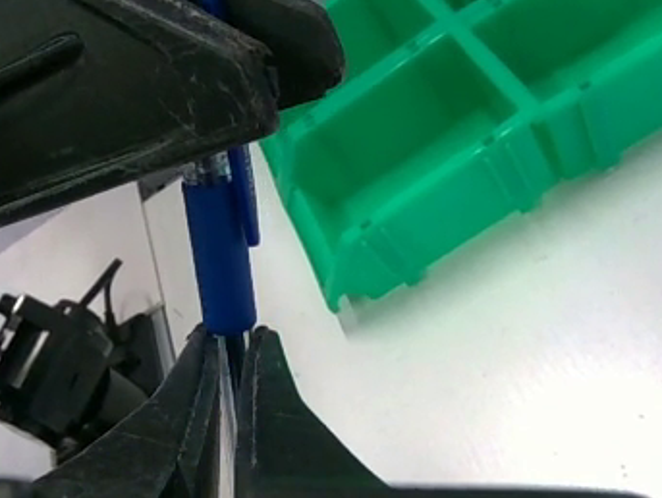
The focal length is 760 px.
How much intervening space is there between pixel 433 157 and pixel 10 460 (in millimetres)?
421

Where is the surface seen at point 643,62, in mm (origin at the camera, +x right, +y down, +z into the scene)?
(180, -108, 452)

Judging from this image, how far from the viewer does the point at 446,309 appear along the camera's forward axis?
1.663 feet

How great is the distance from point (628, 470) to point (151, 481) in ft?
1.247

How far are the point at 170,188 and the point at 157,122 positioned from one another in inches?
24.27

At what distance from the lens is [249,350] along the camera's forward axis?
13.0 cm

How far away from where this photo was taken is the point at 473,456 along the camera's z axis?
44.2cm

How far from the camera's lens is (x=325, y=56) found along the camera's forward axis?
121mm

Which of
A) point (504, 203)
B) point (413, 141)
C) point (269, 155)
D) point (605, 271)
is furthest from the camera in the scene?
point (269, 155)

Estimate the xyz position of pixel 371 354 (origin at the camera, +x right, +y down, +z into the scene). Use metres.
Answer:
(0.026, 0.070, 0.513)

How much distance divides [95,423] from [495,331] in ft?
0.869

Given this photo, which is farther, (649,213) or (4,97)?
(649,213)

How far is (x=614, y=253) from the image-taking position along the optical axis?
0.476 m

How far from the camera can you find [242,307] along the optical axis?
0.455 ft

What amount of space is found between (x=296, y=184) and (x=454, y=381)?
0.626 ft

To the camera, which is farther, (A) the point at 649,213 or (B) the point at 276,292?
(B) the point at 276,292

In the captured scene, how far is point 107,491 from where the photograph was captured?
0.072 m

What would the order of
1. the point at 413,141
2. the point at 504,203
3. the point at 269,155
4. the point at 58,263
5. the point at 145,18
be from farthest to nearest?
the point at 58,263, the point at 269,155, the point at 413,141, the point at 504,203, the point at 145,18

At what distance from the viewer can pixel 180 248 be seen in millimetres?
663

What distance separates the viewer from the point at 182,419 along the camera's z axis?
0.095 metres

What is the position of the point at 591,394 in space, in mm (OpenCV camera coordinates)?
(144, 81, 434)

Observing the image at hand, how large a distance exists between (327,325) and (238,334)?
0.405m

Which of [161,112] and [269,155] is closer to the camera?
[161,112]
